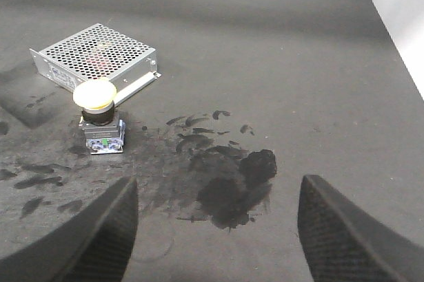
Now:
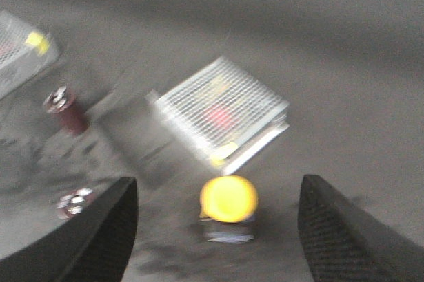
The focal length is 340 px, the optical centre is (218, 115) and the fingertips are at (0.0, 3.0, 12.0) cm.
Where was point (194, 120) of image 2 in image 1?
[72, 63]
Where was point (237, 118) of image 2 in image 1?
[112, 60]
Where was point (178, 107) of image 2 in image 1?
[57, 56]
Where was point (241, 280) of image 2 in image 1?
[118, 177]
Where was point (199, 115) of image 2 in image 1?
[77, 60]
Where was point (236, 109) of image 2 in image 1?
[111, 54]
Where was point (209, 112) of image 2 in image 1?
[87, 58]
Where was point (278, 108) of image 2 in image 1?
[148, 51]
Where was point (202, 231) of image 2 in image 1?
[83, 150]
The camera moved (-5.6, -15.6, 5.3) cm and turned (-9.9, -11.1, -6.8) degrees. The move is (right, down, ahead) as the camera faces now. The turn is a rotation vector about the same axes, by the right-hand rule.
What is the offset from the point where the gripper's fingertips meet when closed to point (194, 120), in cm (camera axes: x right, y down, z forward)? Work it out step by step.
Same point in image 1: (72, 63)
Lens distortion: small
With the camera's turn undone = (72, 63) rotated by (9.9, 11.1, 6.8) degrees = (151, -7)
Parallax in y = -7 - 120 = -127 px
Pixels from centre = -7 - 115 = -122 px
Depth = (focal length · move down - pixels from centre · move ahead) / parallax = (340 · (-15.6) - (-122) · 5.3) / (-127) = (-5304 - (-646.6)) / (-127) = -4657.4 / (-127) = 36.7 cm
Right of the camera = (x - centre x) · depth / focal length = (194 - 218) · 36.7 / 340 = -2.6 cm
Down from the camera = (y - centre y) · depth / focal length = (120 - 115) · 36.7 / 340 = 0.5 cm
From the fingertips = (right, down, depth) - fingertips = (-2.6, 0.5, 36.7) - (0.0, 3.0, 12.0) = (-2.6, -2.5, 24.7) cm
Is that point where the fingertips would close? no
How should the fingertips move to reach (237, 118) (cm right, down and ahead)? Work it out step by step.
Same point in image 1: (112, 60)
Lens distortion: small
With the camera's turn undone = (112, 60) rotated by (9.9, 11.1, 6.8) degrees = (188, -8)
Parallax in y = -8 - 118 = -126 px
Pixels from centre = -8 - 115 = -123 px
Depth = (focal length · move down - pixels from centre · move ahead) / parallax = (340 · (-15.6) - (-123) · 5.3) / (-126) = (-5304 - (-651.9)) / (-126) = -4652.1 / (-126) = 36.9 cm
Right of the camera = (x - centre x) · depth / focal length = (237 - 218) · 36.9 / 340 = 2.1 cm
Down from the camera = (y - centre y) · depth / focal length = (118 - 115) · 36.9 / 340 = 0.3 cm
From the fingertips = (right, down, depth) - fingertips = (2.1, 0.3, 36.9) - (0.0, 3.0, 12.0) = (2.1, -2.7, 24.9) cm
Is that point where the fingertips would close? no
